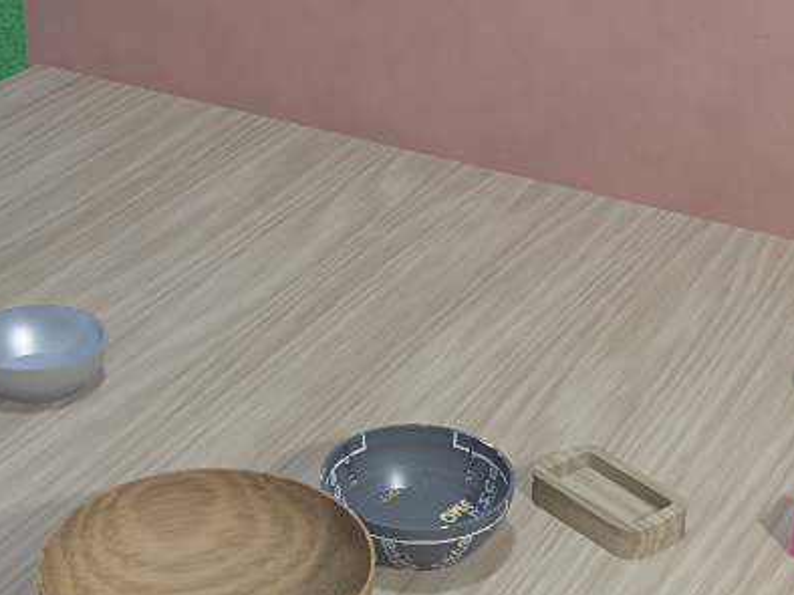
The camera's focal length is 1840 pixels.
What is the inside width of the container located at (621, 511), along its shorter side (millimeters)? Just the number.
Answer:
37
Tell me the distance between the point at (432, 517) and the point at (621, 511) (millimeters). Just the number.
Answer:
113
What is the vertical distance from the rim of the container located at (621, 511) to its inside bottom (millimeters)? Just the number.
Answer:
11
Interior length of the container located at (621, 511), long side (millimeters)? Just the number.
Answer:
73
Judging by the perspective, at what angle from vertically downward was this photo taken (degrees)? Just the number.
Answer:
63
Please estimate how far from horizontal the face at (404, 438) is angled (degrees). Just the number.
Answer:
80
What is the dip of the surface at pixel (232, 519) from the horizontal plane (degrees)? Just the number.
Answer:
58
